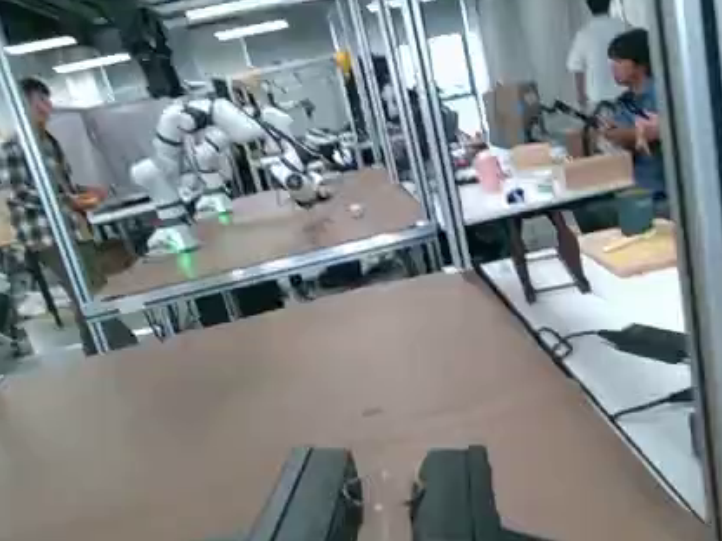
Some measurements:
The spot at [387, 399]: more than 0.8 m from the lens or not?
[1] Yes
[2] No
=> 1
How far away does the spot at [682, 479] sit from the point where this was shot?
[1] 0.4 m
[2] 1.8 m
[3] 1.1 m
[4] 0.7 m
=> 4
Tell me the distance between the spot at [677, 472] and the spot at [108, 123].
[1] 2.0 m
[2] 3.5 m
[3] 1.2 m
[4] 6.1 m
=> 4
Can you tell how far the spot at [219, 337] is from the camera?
[1] 1.6 m
[2] 0.7 m
=> 1
